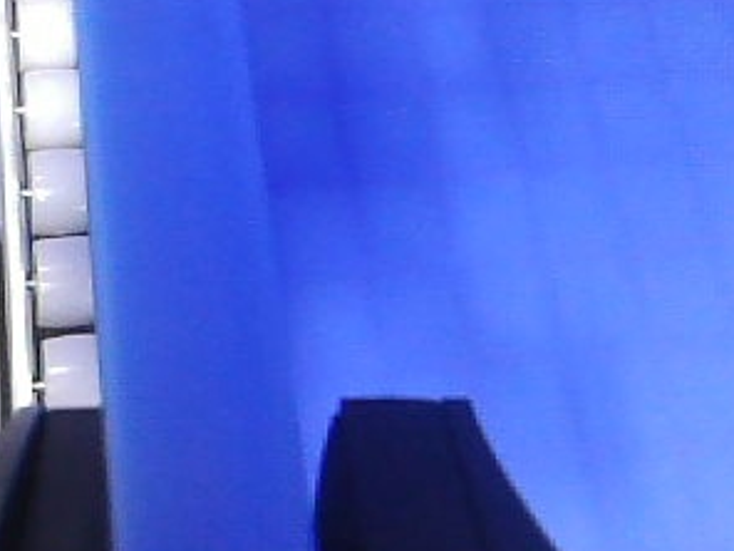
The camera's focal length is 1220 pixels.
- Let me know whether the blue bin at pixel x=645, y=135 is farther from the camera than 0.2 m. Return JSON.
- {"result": true}
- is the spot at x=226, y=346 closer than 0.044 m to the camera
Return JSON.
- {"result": false}
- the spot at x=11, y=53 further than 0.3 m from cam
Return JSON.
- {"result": true}
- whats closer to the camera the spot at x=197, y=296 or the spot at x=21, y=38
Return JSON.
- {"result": "spot at x=197, y=296"}
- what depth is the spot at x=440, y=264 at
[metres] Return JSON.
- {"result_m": 0.280}
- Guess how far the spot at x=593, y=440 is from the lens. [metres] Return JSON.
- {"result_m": 0.276}
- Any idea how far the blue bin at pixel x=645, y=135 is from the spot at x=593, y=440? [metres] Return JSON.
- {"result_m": 0.073}
